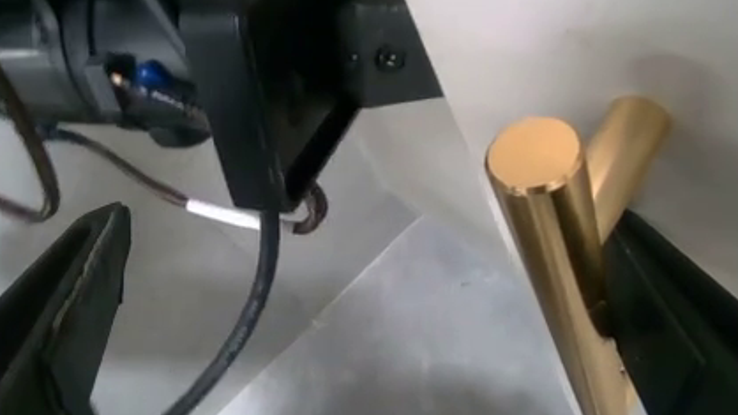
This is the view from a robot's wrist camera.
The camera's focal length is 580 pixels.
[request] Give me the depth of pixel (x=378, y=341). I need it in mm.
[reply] Approx. 838 millimetres
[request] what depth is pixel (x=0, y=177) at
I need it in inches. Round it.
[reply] Approx. 22 inches
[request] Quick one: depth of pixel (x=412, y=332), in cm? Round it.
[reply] Approx. 83 centimetres
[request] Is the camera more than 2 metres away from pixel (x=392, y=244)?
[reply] No
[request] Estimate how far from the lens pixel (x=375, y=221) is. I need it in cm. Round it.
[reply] Approx. 82 centimetres
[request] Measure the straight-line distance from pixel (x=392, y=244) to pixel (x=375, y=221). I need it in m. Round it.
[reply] Approx. 0.06 metres
